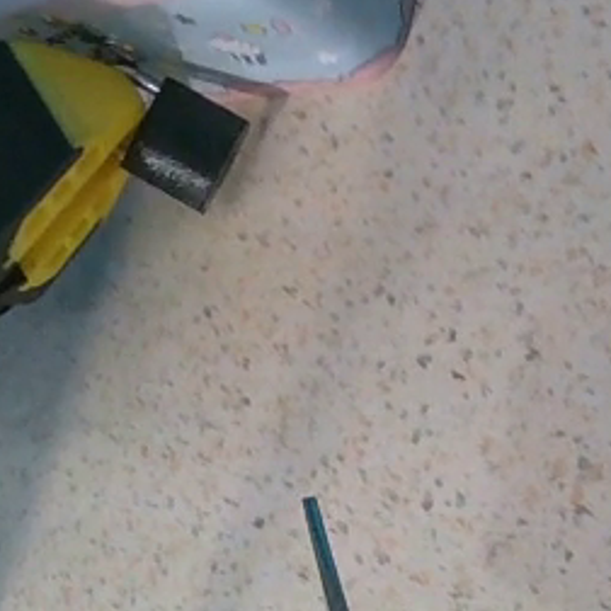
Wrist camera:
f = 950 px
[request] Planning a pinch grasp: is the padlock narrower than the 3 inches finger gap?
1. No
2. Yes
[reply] 2. Yes
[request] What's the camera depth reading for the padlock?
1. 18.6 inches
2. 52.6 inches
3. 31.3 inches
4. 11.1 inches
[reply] 4. 11.1 inches
